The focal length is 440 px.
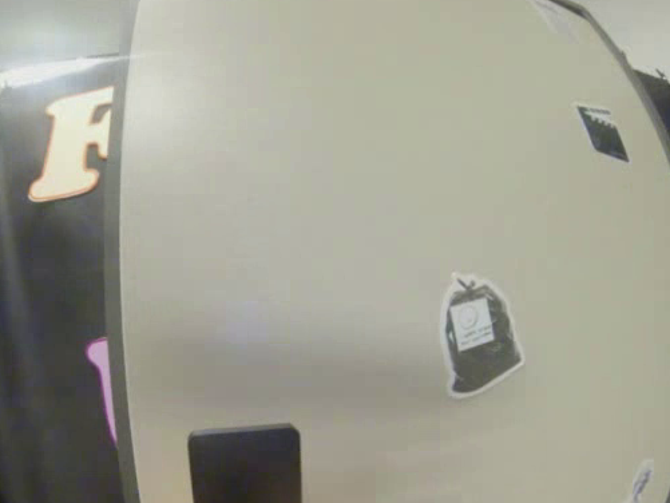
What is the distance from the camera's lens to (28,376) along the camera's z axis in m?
0.581

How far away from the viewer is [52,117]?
2.587 ft

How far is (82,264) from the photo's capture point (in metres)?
0.670

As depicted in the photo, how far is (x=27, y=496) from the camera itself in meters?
0.499

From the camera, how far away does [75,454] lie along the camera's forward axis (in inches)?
21.61

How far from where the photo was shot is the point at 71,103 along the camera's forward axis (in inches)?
31.65

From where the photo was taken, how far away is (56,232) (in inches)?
26.95

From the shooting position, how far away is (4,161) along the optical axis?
74.1 cm
